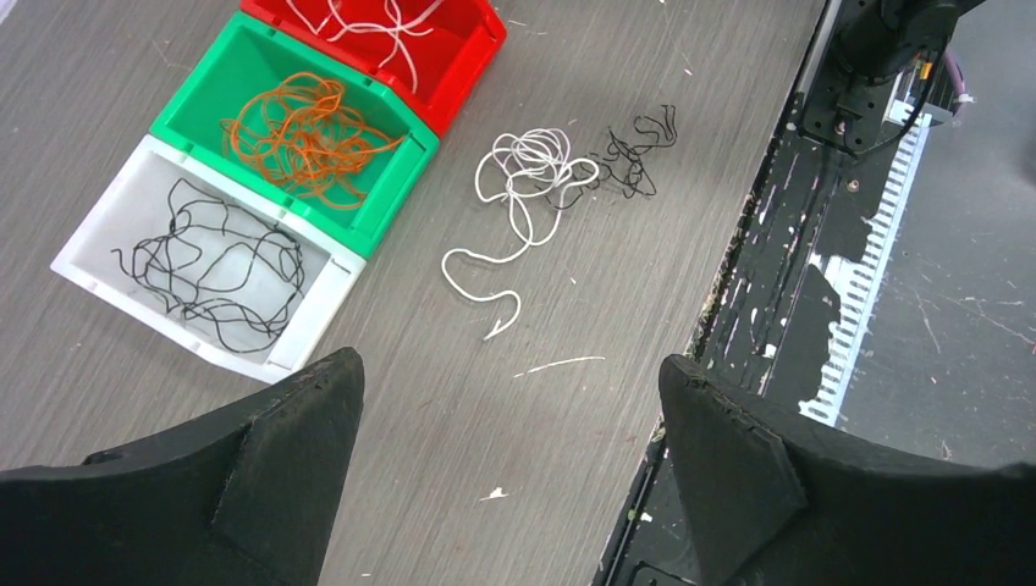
- longest side of the white bin at <131, 216>: 18.6 centimetres
- the white bin at <131, 216> depth (from camera): 40.1 centimetres
- gripper opening for the white bin at <131, 216>: 11.8 centimetres
- direct distance the white bin at <131, 216>–the red bin at <455, 39>: 31.4 centimetres
